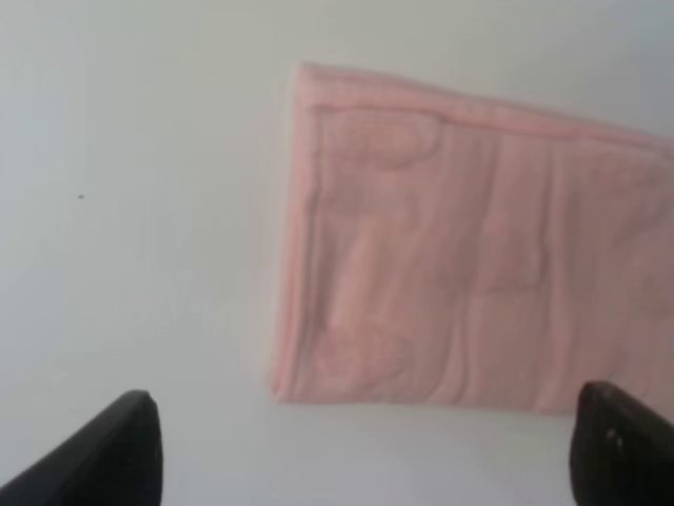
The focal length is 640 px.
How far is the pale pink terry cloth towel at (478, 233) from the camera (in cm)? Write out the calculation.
Actual size ~ 12.9 cm
Edge pixels: (472, 404), (484, 100)
Apparent size = sqrt((484 - 472)**2 + (404 - 100)**2) = 304 px
Distance = focal length * actual size / apparent size = 640 * 12.9 / 304 = 27.2 cm
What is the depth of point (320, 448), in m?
0.272
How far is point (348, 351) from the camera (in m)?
0.262
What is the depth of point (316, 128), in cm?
23.9
